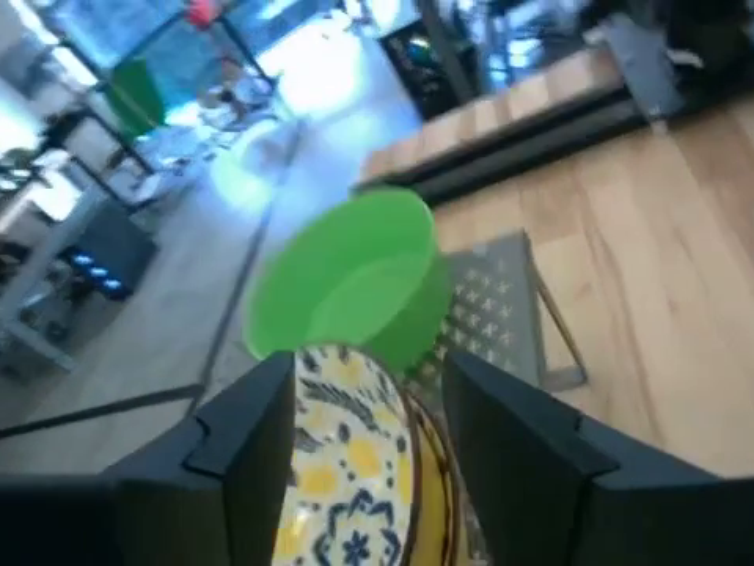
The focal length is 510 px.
[request] Is the green bowl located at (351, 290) on the gripper's line, within 0.026 m?
[reply] no
[request] Along the approach direction, how far is the green bowl past the fingertips?
[reply] 0.19 m
